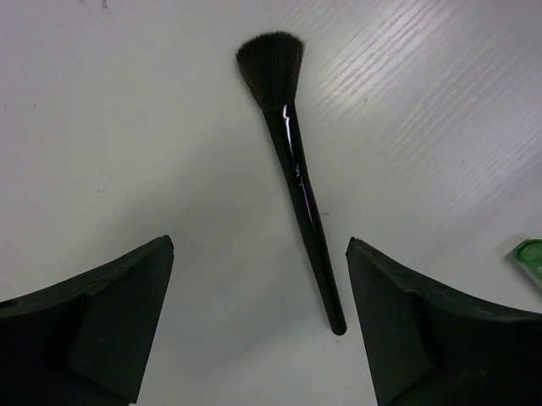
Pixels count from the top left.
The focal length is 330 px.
The lateral offset of the black brush from the gripper fingertips is 0.5 centimeters to the right.
From where the picture was taken, the black brush is about 18.2 centimeters away.
